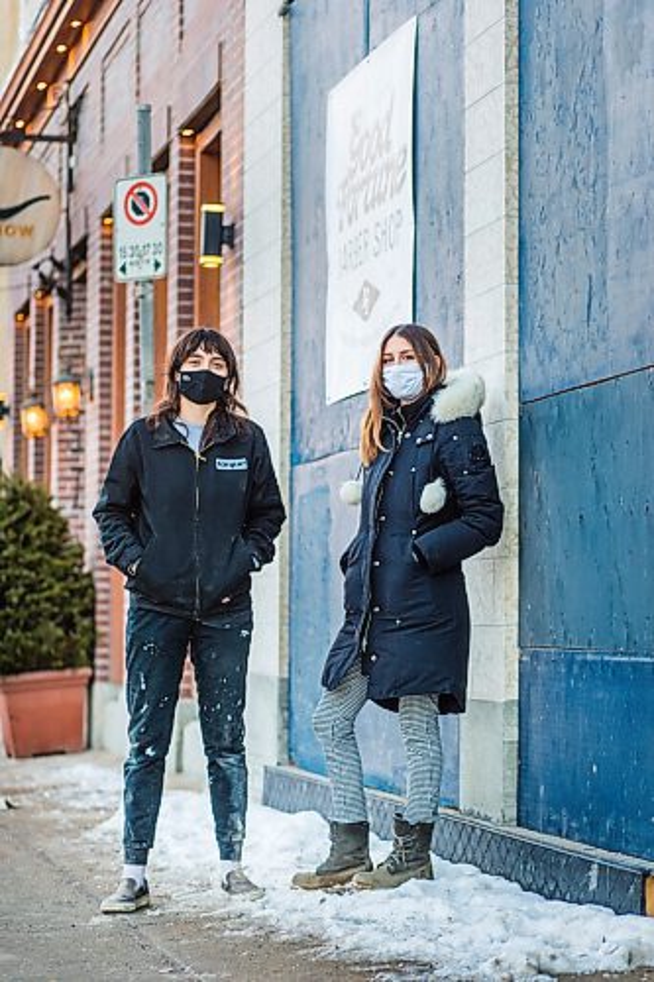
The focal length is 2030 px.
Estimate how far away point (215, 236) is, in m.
11.227
